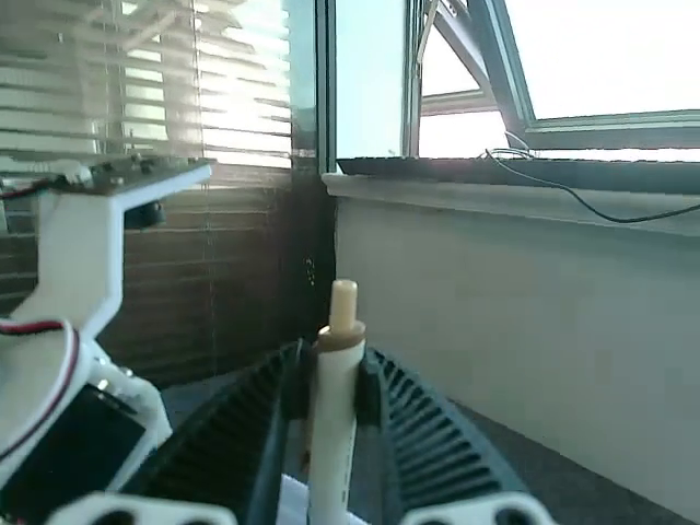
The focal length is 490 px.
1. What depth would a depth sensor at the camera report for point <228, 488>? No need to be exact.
81 mm.
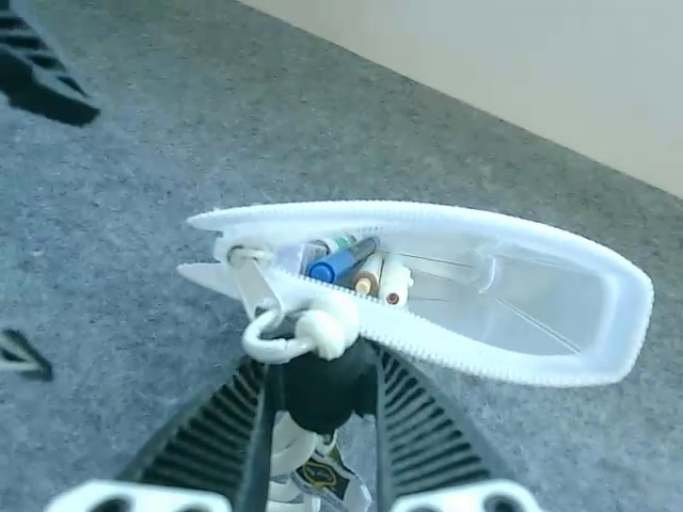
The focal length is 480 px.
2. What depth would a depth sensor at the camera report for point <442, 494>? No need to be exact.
76 mm.
